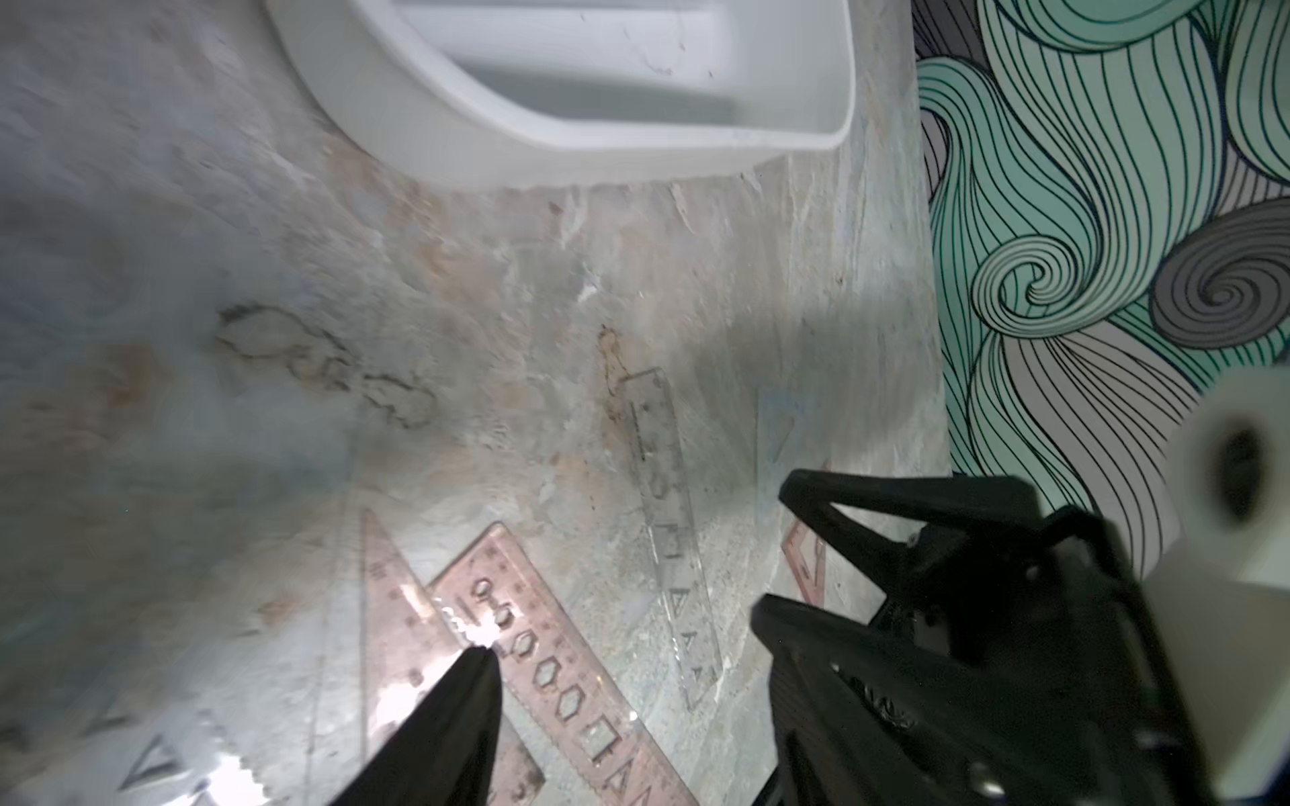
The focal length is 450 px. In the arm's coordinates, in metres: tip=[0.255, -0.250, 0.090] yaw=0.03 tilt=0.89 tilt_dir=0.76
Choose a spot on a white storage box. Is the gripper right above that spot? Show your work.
White storage box: pixel (486, 93)
Going straight down, the gripper lands at: (474, 583)
Offset right in the image ≈ -0.031 m, ignoring height (the point only appears right of the landing spot because of the viewpoint)
Offset up in the image ≈ 0.110 m
Image right, in the arm's axes = (cos(yaw), sin(yaw)) = (cos(0.03), sin(0.03)) = (1.000, 0.030)
Image up, in the arm's axes = (-sin(yaw), cos(yaw)) = (-0.030, 1.000)
Move = offset right * image right + offset up * image up = -0.031 * (1.000, 0.030) + 0.110 * (-0.030, 1.000) = (-0.034, 0.109) m
Goal = tip + move = (0.255, -0.250) + (-0.034, 0.109) = (0.221, -0.141) m
Length of the move = sqrt((-0.034)^2 + 0.109^2) = 0.114 m
Lined up (within 0.02 m)? 0.114 >= 0.02, so no
